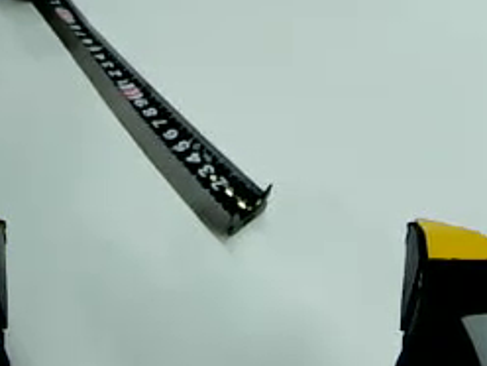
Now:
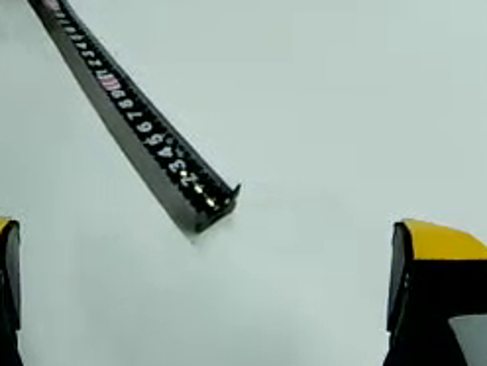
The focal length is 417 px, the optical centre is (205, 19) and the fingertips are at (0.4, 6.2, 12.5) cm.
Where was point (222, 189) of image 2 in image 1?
[253, 191]
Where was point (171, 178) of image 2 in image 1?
[201, 182]
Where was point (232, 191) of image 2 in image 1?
[263, 193]
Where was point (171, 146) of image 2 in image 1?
[199, 152]
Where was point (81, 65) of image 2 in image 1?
[101, 76]
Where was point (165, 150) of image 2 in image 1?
[194, 156]
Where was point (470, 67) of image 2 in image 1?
[480, 61]
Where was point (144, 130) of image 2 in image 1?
[170, 137]
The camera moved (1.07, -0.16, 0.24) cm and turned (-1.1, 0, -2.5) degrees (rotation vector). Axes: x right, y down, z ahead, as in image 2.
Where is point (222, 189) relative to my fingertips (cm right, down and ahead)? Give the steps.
In image 1: (253, 191)
Lens distortion: too large to triangulate
Depth ≈ 18.6 cm
Right of the camera ≈ 0.8 cm
Down from the camera ≈ 8.0 cm
From the fingertips = (right, down, depth) − fingertips = (0.8, 8.0, 18.6) − (0.4, 6.2, 12.5) = (0.4, 1.8, 6.1) cm
Between the fingers? no
